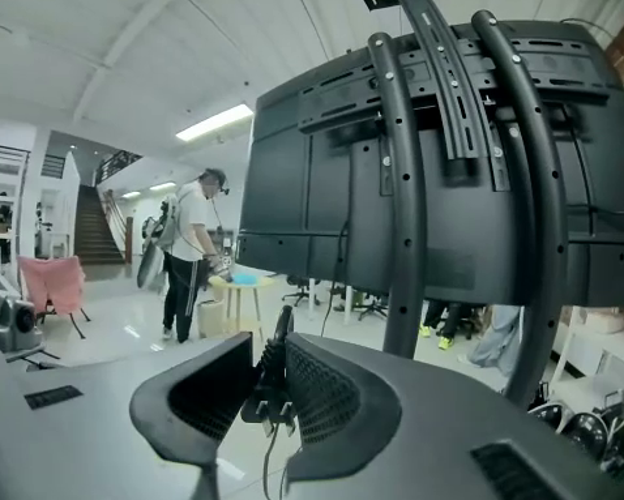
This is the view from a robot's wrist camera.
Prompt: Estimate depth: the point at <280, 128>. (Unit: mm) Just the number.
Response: 569

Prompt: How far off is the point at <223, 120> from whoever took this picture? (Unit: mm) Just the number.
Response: 1847

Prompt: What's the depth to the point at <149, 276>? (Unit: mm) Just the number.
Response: 1382

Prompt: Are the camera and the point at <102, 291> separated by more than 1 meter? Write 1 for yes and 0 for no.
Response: 1

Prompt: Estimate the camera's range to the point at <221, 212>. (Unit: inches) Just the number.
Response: 157.3

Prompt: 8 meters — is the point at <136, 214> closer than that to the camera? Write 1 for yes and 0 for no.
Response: 1

